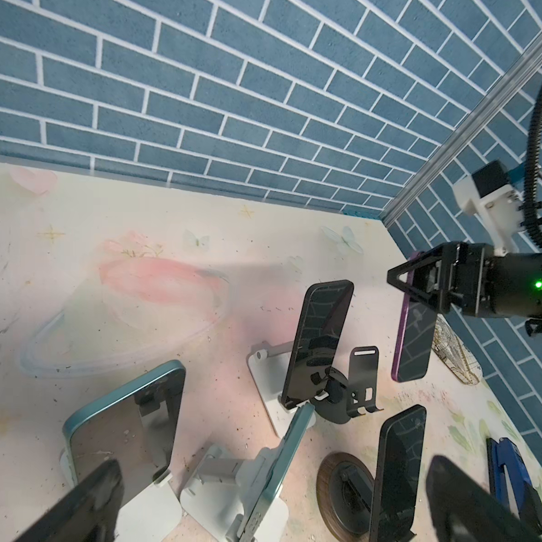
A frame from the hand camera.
- Ignoring left-right and up-down, how far ahead of the fingers along the approach axis is the purple phone located at column 413, row 345, in millimetres? Roughly is fine. Just the number.
= 211
- distance camera the empty black stand located at column 361, row 388
In millimetres, please. Roughly is fine. Just the number.
= 414
- Give the lateral move that would center the gripper on the empty black stand located at column 361, row 388. In millimetres, please. Roughly is fine.
= 123 right
- Determine the left-right offset of the purple phone located at column 413, row 345 from the fingertips. In millimetres, please. Roughly is fine.
= 156 right
